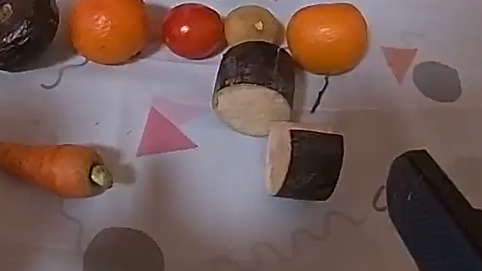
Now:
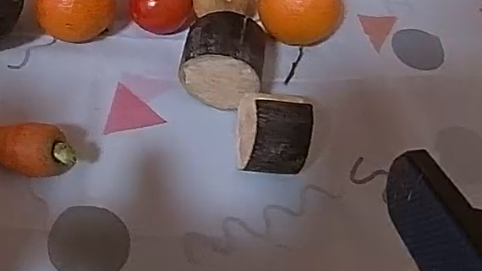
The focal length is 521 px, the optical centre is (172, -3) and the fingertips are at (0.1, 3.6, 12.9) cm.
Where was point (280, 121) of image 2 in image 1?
[311, 150]
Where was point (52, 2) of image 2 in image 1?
[87, 25]
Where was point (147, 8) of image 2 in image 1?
[180, 33]
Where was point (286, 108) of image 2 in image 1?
[317, 138]
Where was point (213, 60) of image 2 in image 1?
[248, 89]
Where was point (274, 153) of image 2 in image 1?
[305, 182]
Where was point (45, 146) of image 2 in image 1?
[83, 169]
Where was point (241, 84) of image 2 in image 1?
[272, 112]
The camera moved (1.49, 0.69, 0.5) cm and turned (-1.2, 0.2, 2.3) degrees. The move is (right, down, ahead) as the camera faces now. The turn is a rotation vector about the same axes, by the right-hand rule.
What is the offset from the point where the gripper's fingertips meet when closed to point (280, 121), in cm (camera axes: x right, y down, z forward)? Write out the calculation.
Match in image 1: (311, 150)
Lens distortion: too large to triangulate
Depth ≈ 18.1 cm
Right of the camera ≈ 3.9 cm
Down from the camera ≈ 4.4 cm
From the fingertips = (right, down, depth) - fingertips = (3.9, 4.4, 18.1) - (0.1, 3.6, 12.9) = (3.8, 0.8, 5.2) cm
Between the fingers? no
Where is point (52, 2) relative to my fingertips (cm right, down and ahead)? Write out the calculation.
Match in image 1: (87, 25)
Lens distortion: small
With the camera's turn undone = (87, 25) rotated by (1.2, -0.2, -2.3) degrees = (86, 18)
Disparity in x = 86 - 52 = 34 px
Pixels from centre = 86 - 172 = -86 px
Depth = (focal length * move right - pixels from centre * move ahead) / disparity = (521 * 1.49 - (-86) * 0.5) / 34 = (776.29 - (-43)) / 34 = 819.29 / 34 = 24.1 cm
Right of the camera ≈ -5.7 cm
Down from the camera ≈ 0.3 cm
From the fingertips = (right, down, depth) - fingertips = (-5.7, 0.3, 24.1) - (0.1, 3.6, 12.9) = (-5.8, -3.3, 11.2) cm
Between the fingers? no
